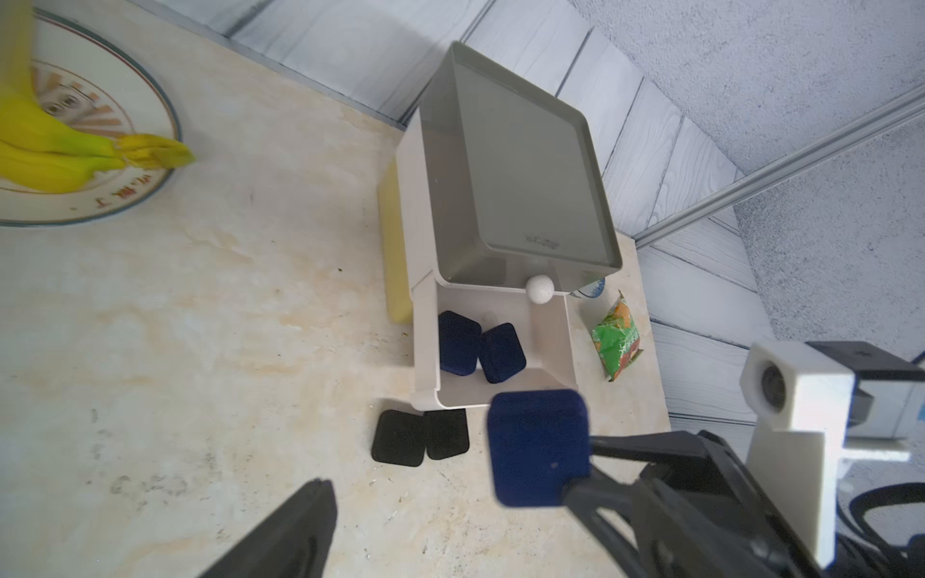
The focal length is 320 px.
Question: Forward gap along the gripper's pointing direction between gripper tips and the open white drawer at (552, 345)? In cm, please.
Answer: 28.7 cm

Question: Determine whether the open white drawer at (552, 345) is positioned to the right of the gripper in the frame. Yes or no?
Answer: yes

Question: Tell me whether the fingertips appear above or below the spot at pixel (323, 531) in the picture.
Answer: above

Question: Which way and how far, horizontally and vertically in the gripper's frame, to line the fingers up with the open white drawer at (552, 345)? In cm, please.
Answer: right 10.4 cm, down 14.5 cm

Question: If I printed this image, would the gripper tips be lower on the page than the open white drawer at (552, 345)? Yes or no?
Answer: yes

